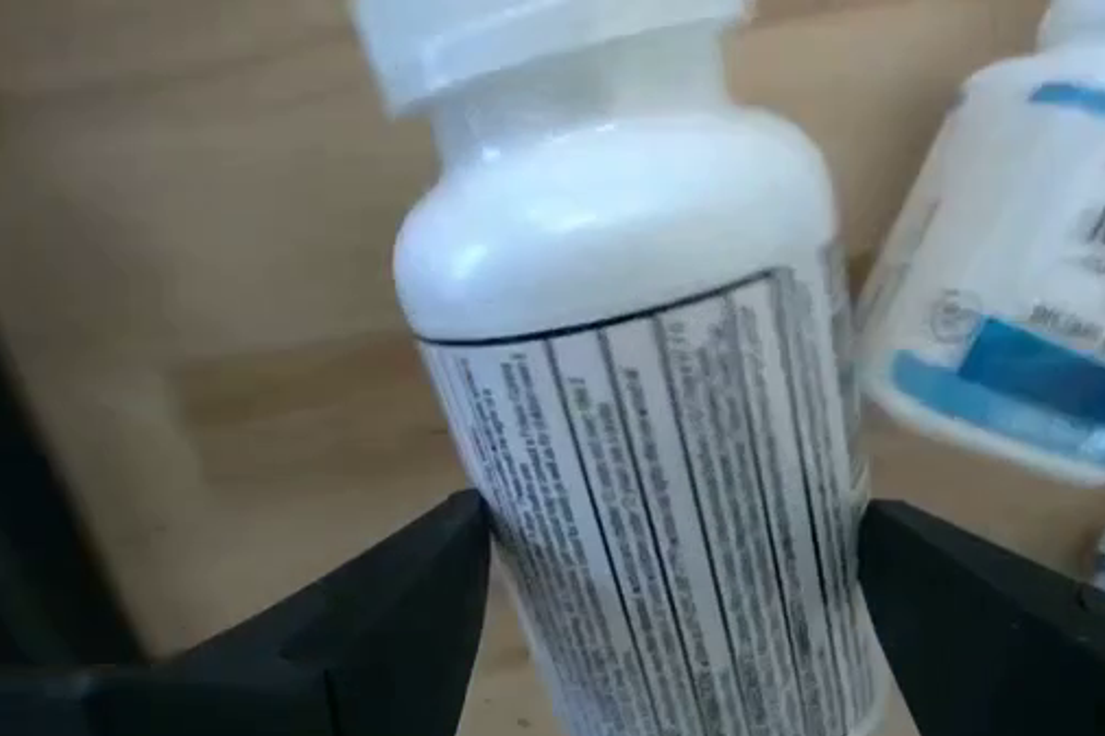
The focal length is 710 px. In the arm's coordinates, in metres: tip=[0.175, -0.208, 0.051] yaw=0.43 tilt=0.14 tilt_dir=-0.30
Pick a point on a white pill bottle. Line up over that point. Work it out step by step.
White pill bottle: at (638, 416)
Spot straight below the gripper: (676, 523)
Offset right in the image ≈ -0.009 m
Offset up in the image ≈ 0.026 m
Image right, in the arm's axes = (cos(yaw), sin(yaw)) = (cos(0.43), sin(0.43)) = (0.909, 0.417)
Image up, in the arm's axes = (-sin(yaw), cos(yaw)) = (-0.417, 0.909)
Move = offset right × image right + offset up × image up = -0.009 × (0.909, 0.417) + 0.026 × (-0.417, 0.909) = (-0.019, 0.020) m
Target = tip + move = (0.175, -0.208) + (-0.019, 0.020) = (0.156, -0.188) m
Distance to move = √((-0.019)² + 0.020²) = 0.028 m
Lined up before moving (within 0.02 m)? 0.028 ≥ 0.02, so no
